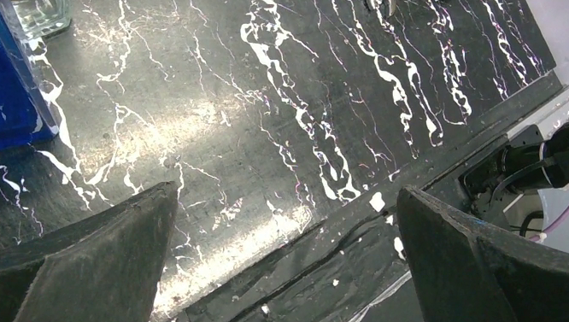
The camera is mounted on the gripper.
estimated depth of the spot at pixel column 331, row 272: 37.6 cm
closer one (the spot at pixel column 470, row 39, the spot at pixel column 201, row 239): the spot at pixel column 201, row 239
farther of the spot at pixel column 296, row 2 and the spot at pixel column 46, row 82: the spot at pixel column 296, row 2
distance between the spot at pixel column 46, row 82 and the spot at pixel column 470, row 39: 53.7 cm
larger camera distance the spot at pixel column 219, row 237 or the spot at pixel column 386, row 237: the spot at pixel column 386, row 237
